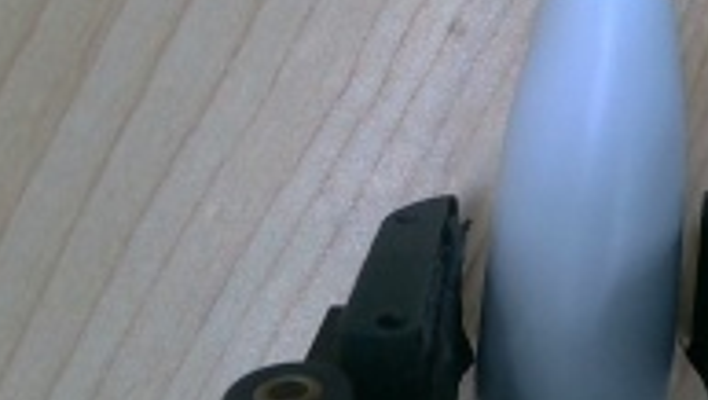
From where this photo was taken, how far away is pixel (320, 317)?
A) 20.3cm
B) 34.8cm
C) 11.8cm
C
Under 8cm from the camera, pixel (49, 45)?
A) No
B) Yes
A
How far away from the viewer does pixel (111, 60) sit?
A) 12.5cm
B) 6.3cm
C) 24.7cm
A
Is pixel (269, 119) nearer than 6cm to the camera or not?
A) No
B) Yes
A
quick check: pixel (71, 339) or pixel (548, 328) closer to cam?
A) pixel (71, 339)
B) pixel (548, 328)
B
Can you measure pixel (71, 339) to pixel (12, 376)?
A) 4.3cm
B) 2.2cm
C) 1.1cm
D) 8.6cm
C
